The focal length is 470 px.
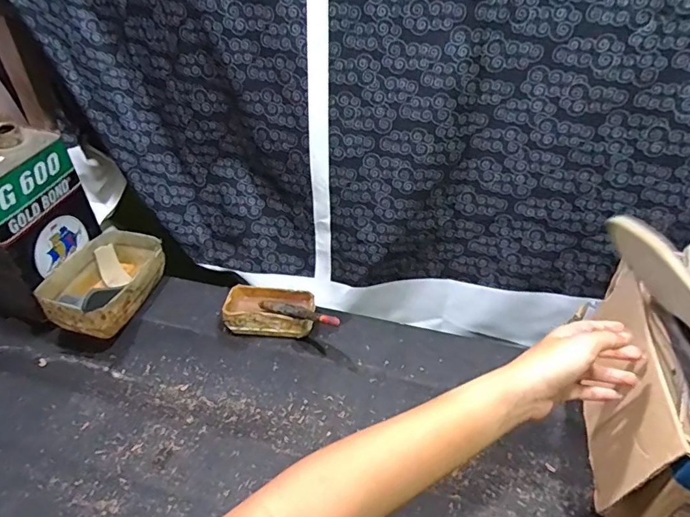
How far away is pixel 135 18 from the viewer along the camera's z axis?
70.7 centimetres

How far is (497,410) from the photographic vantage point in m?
0.363

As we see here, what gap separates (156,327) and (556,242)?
628 mm

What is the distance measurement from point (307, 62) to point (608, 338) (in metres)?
0.494

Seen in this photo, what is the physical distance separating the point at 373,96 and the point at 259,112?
6.91 inches

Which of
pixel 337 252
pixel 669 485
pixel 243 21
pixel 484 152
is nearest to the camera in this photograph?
pixel 669 485

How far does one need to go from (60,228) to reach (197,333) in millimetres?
258

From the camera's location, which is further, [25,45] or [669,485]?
[25,45]

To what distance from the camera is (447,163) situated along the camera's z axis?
2.328ft

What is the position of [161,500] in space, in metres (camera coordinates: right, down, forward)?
(-0.200, 0.263, 0.499)

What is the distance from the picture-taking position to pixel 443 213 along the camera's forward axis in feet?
2.513

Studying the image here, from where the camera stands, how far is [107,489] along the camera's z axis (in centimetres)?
50.5

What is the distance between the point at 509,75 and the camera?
0.646 m

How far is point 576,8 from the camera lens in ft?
1.921

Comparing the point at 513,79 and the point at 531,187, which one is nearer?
the point at 513,79

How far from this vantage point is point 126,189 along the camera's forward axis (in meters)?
0.884

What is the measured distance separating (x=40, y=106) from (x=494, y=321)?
0.888 meters

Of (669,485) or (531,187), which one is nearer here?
(669,485)

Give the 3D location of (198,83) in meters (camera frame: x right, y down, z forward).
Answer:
(-0.229, -0.273, 0.721)

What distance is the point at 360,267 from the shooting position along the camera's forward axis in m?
0.801

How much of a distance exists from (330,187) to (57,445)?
503 millimetres

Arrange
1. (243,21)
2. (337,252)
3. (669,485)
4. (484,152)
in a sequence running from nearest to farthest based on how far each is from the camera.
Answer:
(669,485) → (243,21) → (484,152) → (337,252)

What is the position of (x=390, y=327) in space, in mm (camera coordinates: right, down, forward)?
(65, 100, 695)
